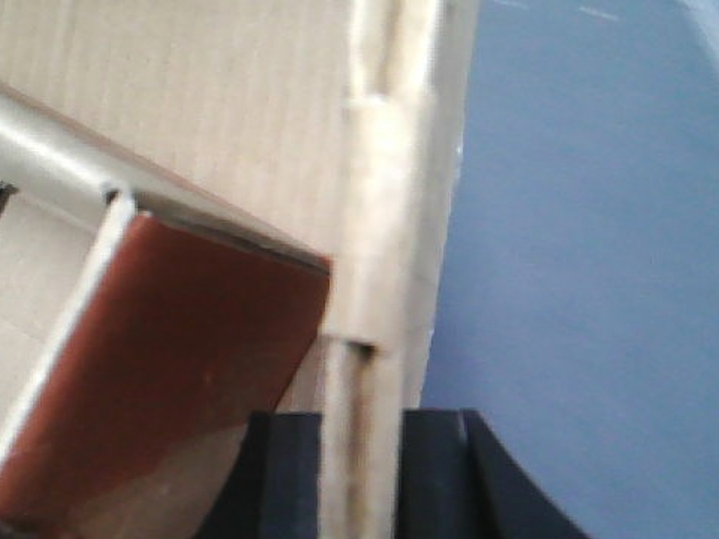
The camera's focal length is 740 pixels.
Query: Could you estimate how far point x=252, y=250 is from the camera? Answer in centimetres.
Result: Close to 14.1 cm.
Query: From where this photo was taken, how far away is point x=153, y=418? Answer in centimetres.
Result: 13.2 cm from the camera.
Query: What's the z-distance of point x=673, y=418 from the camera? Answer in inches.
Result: 20.5 in.
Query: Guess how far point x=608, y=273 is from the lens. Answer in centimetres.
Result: Roughly 59.6 cm from the viewpoint.
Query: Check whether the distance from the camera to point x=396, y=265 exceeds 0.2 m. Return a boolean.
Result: false
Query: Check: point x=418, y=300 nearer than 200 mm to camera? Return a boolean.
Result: true
